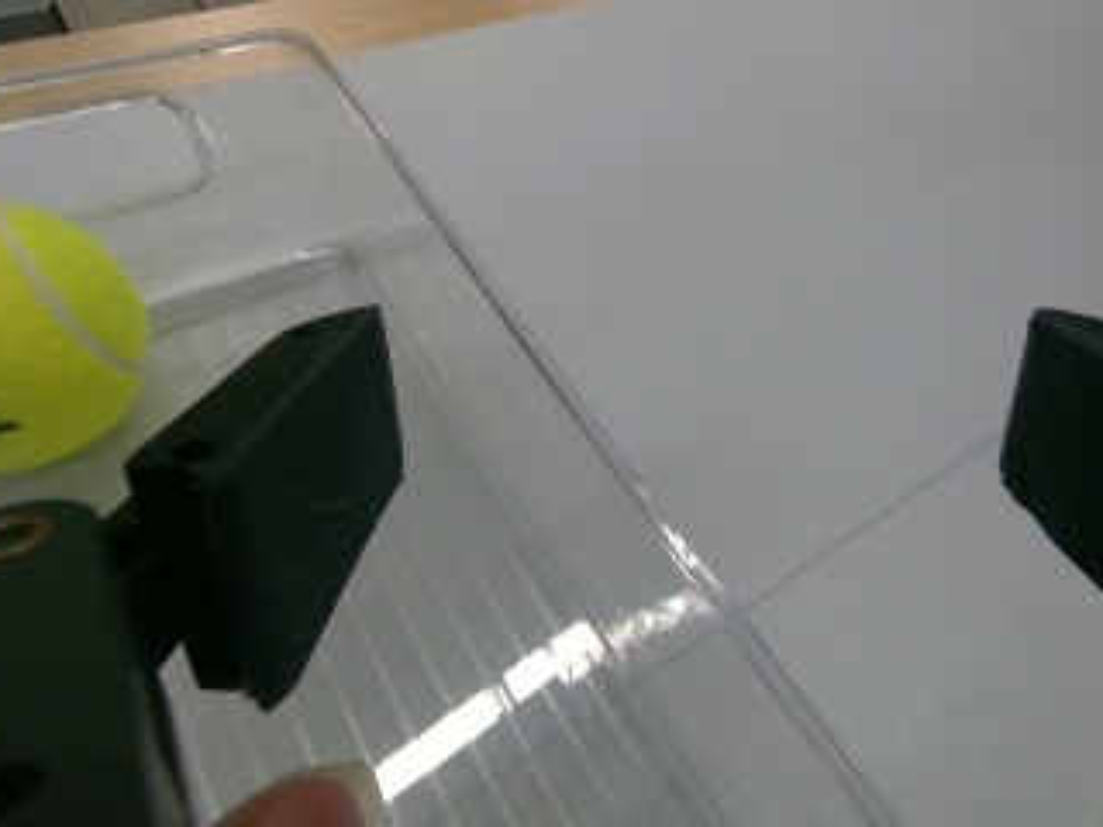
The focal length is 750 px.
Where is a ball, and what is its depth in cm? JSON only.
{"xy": [18, 339], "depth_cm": 16.1}
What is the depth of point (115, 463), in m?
0.200
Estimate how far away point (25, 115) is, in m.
0.315
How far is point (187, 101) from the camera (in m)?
0.298
